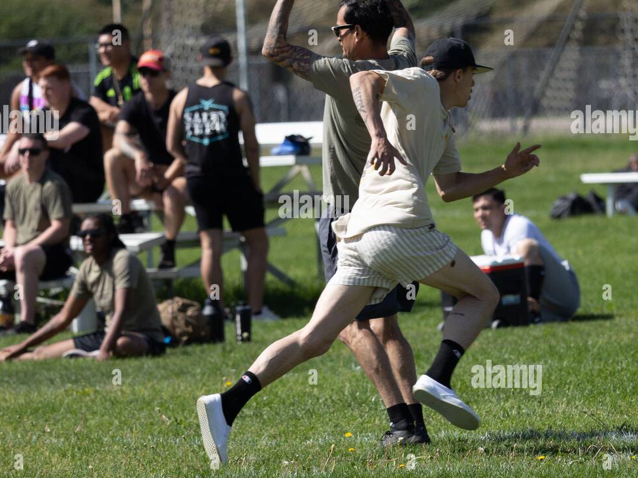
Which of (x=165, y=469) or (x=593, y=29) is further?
(x=593, y=29)

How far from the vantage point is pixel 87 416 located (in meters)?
7.37

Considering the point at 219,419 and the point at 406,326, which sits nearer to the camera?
the point at 219,419

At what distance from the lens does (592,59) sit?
118 feet

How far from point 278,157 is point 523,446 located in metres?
6.80

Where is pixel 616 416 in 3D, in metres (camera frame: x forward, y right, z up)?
(6.58, 1.54, -0.92)

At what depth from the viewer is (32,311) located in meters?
11.4

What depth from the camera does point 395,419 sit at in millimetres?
6123

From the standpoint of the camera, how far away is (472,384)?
7680 millimetres

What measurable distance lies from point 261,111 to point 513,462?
2922cm

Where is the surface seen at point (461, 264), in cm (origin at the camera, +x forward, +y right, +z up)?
(571, 64, -12)

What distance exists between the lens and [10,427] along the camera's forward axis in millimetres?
7169

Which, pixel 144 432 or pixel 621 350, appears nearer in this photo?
pixel 144 432

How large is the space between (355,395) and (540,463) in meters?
2.14

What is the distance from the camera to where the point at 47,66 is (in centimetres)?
1246

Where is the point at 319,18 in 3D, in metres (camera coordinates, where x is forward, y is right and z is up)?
(31.11, 0.02, 5.40)

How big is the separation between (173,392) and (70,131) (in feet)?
15.1

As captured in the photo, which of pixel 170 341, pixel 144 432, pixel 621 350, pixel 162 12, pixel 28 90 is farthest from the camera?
pixel 162 12

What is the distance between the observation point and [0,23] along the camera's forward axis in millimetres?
51068

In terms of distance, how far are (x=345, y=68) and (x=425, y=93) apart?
0.40 m

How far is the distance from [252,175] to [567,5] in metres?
36.6

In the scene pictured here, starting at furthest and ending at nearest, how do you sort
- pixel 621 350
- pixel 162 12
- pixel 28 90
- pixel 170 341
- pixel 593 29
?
pixel 593 29
pixel 162 12
pixel 28 90
pixel 170 341
pixel 621 350

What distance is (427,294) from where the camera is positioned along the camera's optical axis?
13075 mm
